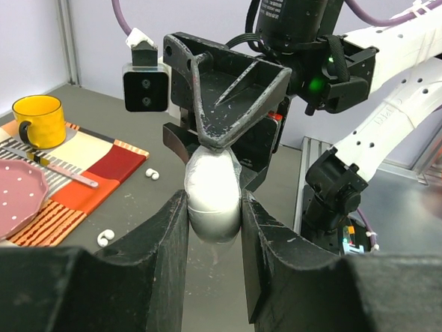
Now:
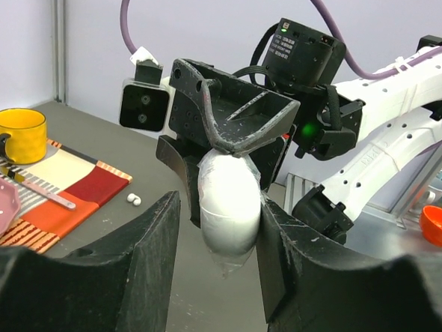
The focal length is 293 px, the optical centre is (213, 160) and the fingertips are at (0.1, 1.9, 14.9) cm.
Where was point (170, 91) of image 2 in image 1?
[167, 70]
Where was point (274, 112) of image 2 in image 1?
[266, 83]
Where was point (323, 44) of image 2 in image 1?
out of view
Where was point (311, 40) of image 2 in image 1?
out of view
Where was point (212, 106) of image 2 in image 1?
[202, 88]
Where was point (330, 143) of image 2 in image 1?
[339, 96]
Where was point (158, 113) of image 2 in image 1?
[160, 94]
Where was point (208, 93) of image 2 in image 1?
[197, 74]
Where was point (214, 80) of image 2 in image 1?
[204, 54]
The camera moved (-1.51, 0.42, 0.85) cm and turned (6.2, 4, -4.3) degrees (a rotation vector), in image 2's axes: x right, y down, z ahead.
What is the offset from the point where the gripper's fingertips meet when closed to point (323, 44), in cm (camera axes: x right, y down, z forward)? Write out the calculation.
In image 1: out of view, so can't triangulate
Depth ≈ 24.9 cm
Right of the camera ≈ 9.5 cm
Down from the camera ≈ -9.9 cm
From the fingertips = (right, down, depth) - fingertips = (9.5, -9.9, 24.9) - (0.1, 1.9, 14.9) = (9.4, -11.8, 10.0) cm
Would closing now pinch that exact spot? no
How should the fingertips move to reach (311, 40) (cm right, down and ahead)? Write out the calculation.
In image 1: out of view, so can't triangulate
Depth ≈ 24.8 cm
Right of the camera = (x - centre x) × depth / focal length = (311 - 213) × 24.8 / 293 = 8.3 cm
Down from the camera = (y - centre y) × depth / focal length = (40 - 160) × 24.8 / 293 = -10.2 cm
From the fingertips = (right, down, depth) - fingertips = (8.3, -10.2, 24.8) - (0.1, 1.9, 14.9) = (8.2, -12.1, 9.9) cm
Would closing now pinch that exact spot? no
